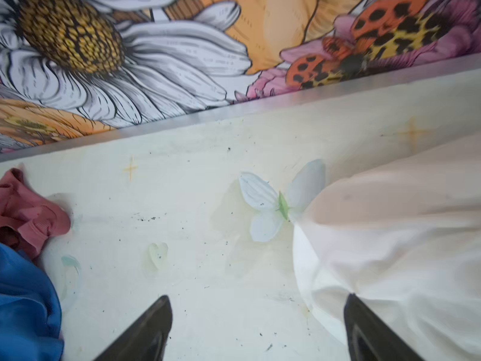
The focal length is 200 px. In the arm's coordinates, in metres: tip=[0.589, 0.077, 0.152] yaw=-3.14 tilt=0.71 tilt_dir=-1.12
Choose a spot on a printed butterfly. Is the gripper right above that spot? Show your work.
Printed butterfly: pixel (280, 208)
Where the gripper would land: (292, 265)
Error right in the picture ≈ -0.020 m
Error up in the picture ≈ 0.052 m
Picture right, in the arm's axes = (cos(yaw), sin(yaw)) = (cos(-3.14), sin(-3.14)) = (-1.000, -0.002)
Picture up, in the arm's axes = (-sin(yaw), cos(yaw)) = (0.002, -1.000)
Move = error right × picture right + error up × picture up = -0.020 × (-1.000, -0.002) + 0.052 × (0.002, -1.000) = (0.020, -0.052) m
New position = tip + move = (0.589, 0.077) + (0.020, -0.052) = (0.609, 0.025) m
Distance to move = √(0.020² + (-0.052)²) = 0.056 m
Lined up (within 0.02 m)? 0.056 ≥ 0.02, so no
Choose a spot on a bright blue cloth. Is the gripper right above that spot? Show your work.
Bright blue cloth: pixel (29, 302)
Where the gripper would land: (292, 265)
Error right in the picture ≈ -0.423 m
Error up in the picture ≈ -0.077 m
Picture right, in the arm's axes = (cos(yaw), sin(yaw)) = (cos(-3.14), sin(-3.14)) = (-1.000, -0.002)
Picture up, in the arm's axes = (-sin(yaw), cos(yaw)) = (0.002, -1.000)
Move = error right × picture right + error up × picture up = -0.423 × (-1.000, -0.002) + (-0.077) × (0.002, -1.000) = (0.423, 0.078) m
New position = tip + move = (0.589, 0.077) + (0.423, 0.078) = (1.012, 0.155) m
Distance to move = √(0.423² + 0.078²) = 0.430 m
Lined up (within 0.02 m)? 0.430 ≥ 0.02, so no
